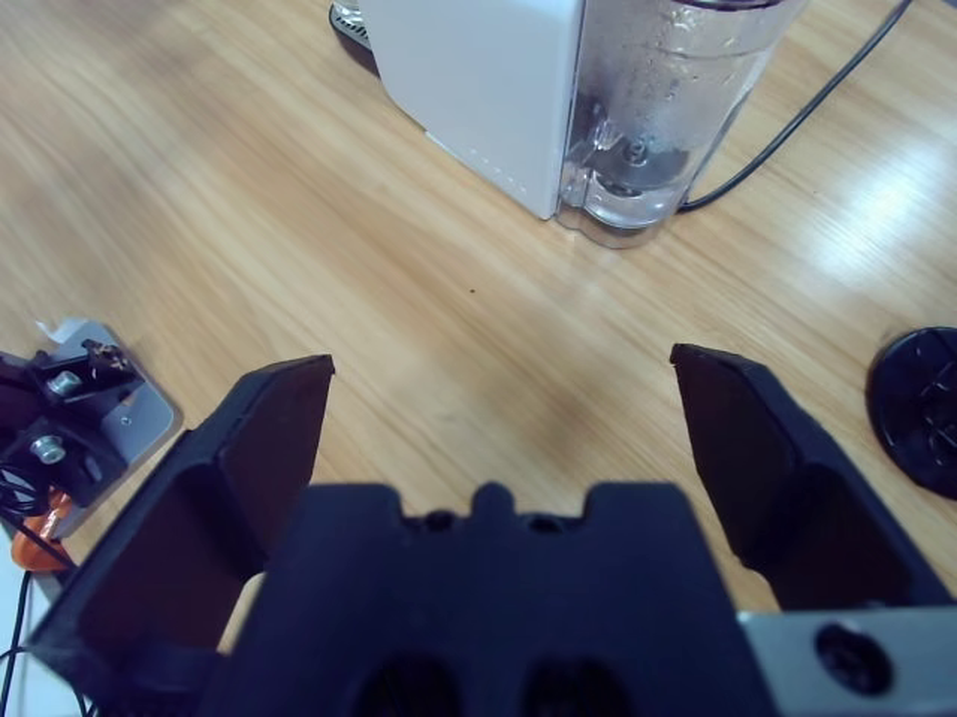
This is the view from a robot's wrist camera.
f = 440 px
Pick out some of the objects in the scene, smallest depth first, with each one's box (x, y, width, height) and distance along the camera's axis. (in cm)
- round black plastic object: [815, 624, 78, 72]; 4.6 cm
- white coffee machine: [330, 0, 476, 248]; 22.5 cm
- round black plastic object: [867, 327, 90, 172]; 26.9 cm

